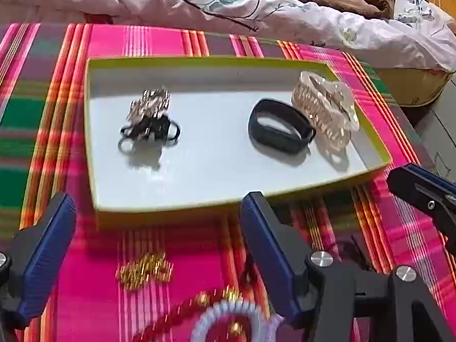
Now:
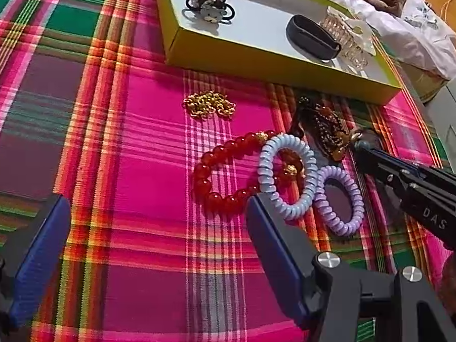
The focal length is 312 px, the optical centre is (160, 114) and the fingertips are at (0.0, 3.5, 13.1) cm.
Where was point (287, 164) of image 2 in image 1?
[231, 323]
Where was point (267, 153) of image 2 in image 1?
[205, 323]
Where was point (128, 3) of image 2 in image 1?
[59, 148]
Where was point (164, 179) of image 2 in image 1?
out of view
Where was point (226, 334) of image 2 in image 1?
out of view
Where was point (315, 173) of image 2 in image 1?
[262, 328]
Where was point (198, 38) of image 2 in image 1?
[121, 215]
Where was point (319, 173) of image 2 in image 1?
[269, 323]
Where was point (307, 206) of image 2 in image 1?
out of view
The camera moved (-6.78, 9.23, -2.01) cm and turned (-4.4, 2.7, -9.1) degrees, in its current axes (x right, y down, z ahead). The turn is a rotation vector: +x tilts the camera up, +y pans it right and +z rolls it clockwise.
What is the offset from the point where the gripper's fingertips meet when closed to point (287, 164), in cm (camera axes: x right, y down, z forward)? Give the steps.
Same point in image 1: (231, 323)
Lens distortion: too large to triangulate
Depth by eye ~ 19.7 cm
Right of the camera ~ 8.6 cm
Down from the camera ~ 3.4 cm
From the fingertips = (right, down, depth) - fingertips = (8.6, 3.4, 19.7) - (0.0, 3.5, 13.1) = (8.6, -0.1, 6.6) cm
Between the fingers? no
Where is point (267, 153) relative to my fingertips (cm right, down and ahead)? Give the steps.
Same point in image 1: (205, 323)
Lens distortion: too large to triangulate
Depth by eye ~ 17.7 cm
Right of the camera ~ 6.4 cm
Down from the camera ~ 2.3 cm
From the fingertips = (right, down, depth) - fingertips = (6.4, 2.3, 17.7) - (0.0, 3.5, 13.1) = (6.4, -1.2, 4.6) cm
Between the fingers? no
